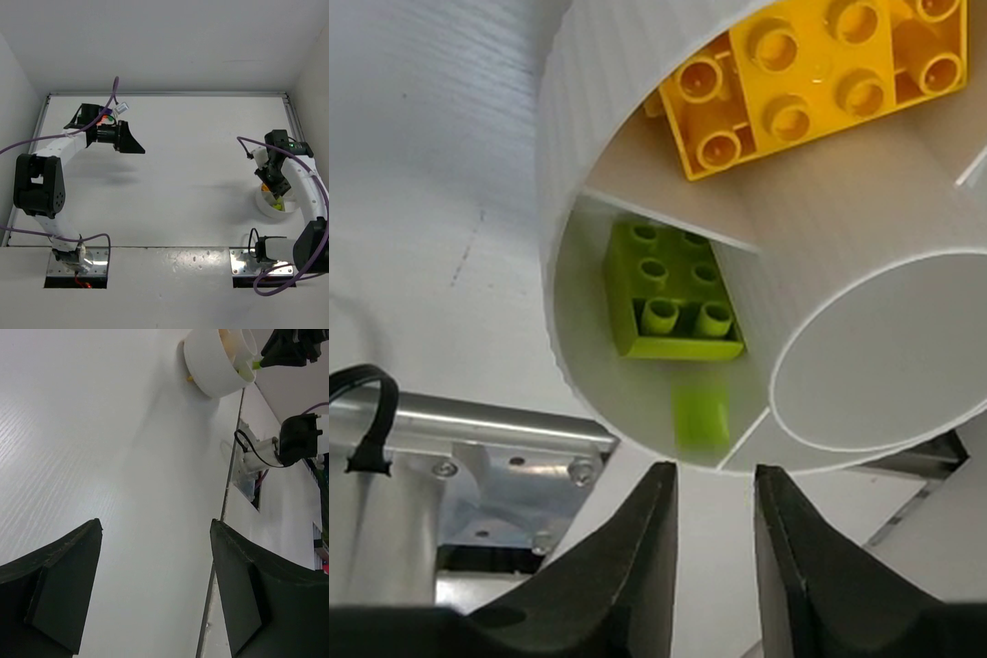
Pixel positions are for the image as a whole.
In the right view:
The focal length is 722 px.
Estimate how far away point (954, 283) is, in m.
0.159
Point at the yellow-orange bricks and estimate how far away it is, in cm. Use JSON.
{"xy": [814, 57], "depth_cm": 14.1}
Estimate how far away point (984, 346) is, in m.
0.168
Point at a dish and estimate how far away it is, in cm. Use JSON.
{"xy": [569, 120], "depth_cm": 14.4}
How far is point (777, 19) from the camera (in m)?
0.134
